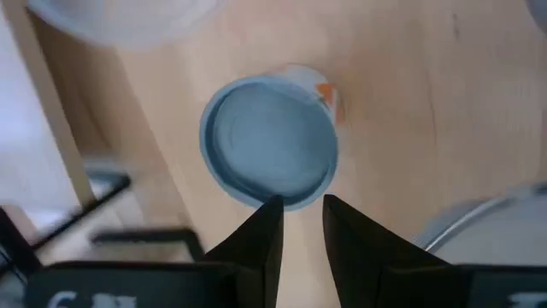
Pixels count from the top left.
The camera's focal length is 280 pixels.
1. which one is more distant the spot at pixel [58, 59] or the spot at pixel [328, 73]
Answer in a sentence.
Out of the spot at pixel [58, 59] and the spot at pixel [328, 73], the one further from the camera is the spot at pixel [58, 59].
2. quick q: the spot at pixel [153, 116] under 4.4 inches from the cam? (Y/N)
N.
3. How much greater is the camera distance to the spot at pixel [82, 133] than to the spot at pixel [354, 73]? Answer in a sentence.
The spot at pixel [82, 133] is farther from the camera than the spot at pixel [354, 73] by 2.8 inches.
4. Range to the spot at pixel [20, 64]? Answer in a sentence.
From where the picture was taken, the spot at pixel [20, 64] is about 6.2 inches away.
